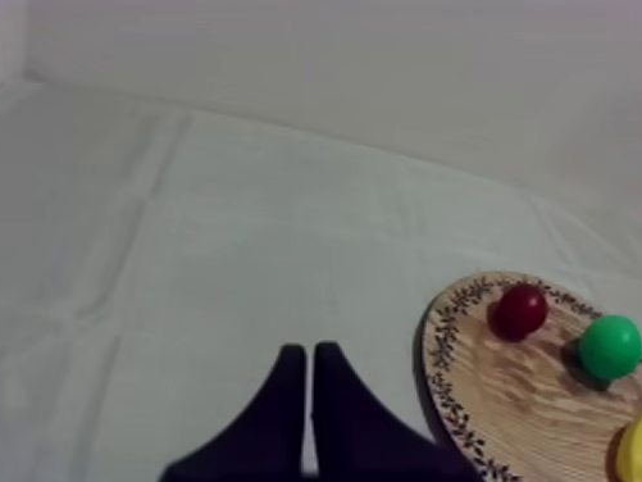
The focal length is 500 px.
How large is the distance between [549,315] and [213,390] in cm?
36.1

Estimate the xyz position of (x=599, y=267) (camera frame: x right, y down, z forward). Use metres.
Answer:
(0.401, 0.037, 0.633)

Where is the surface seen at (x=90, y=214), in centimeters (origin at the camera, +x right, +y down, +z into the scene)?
(-21.1, -2.5, 42.0)

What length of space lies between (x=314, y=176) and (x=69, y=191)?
28.3 cm

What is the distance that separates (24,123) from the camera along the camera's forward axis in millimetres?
512

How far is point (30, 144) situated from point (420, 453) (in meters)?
0.556

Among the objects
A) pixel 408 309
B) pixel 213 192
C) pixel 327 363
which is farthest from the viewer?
pixel 213 192

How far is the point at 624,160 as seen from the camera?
753mm

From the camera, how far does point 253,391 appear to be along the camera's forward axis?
1.059ft

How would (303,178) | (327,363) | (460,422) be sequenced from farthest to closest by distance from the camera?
(303,178)
(460,422)
(327,363)

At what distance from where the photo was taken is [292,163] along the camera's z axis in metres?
0.601

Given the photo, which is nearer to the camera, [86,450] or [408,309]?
[86,450]

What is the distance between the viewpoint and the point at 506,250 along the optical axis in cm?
58.5

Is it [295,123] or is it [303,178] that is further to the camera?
[295,123]

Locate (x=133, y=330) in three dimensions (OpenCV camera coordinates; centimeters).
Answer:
(-13.4, 6.4, 33.5)

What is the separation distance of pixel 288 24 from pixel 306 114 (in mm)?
130

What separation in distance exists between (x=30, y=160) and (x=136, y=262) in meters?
0.201

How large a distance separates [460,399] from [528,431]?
0.067m

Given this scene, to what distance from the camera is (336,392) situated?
9.4 cm

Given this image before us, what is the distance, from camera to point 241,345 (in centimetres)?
35.5

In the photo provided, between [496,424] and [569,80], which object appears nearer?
[496,424]

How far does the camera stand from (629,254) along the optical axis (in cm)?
70.5

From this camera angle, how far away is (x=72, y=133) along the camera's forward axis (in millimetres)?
519
